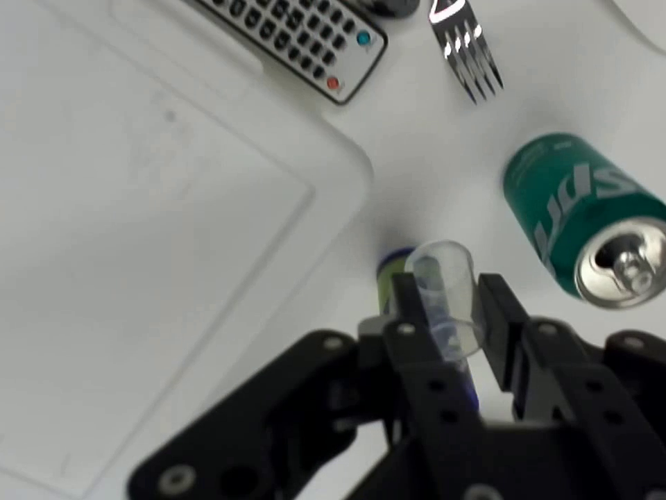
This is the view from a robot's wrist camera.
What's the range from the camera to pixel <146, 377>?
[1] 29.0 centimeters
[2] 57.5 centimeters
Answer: 1
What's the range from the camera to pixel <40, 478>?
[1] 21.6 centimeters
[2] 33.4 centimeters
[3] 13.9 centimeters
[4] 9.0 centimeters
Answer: 2
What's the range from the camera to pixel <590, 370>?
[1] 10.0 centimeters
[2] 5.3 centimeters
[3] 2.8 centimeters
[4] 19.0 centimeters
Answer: 1
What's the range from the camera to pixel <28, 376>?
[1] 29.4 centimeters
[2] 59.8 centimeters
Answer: 1
